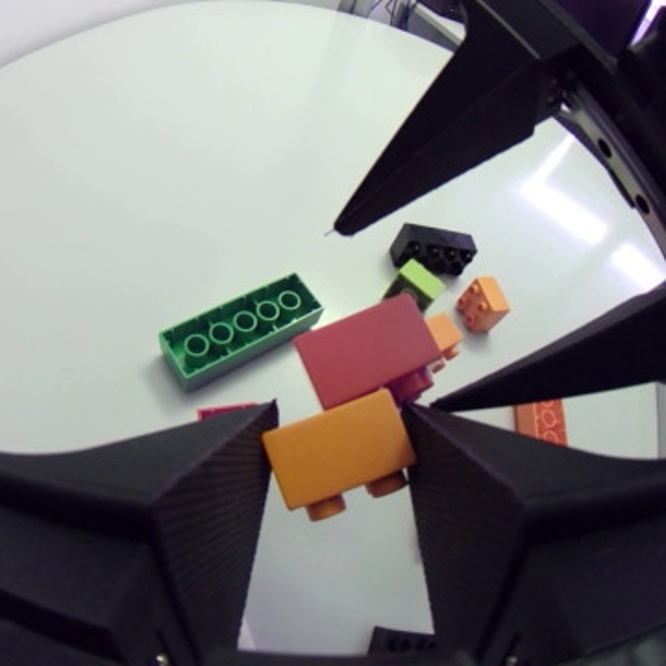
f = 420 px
The orange brick near (339, 459) — how long is it, in millimetres? Digits only. -> 31
Please estimate the real-world length of the red brick near (365, 348), taking its longest visible dimension. In millimetres, please. Digits only. -> 30
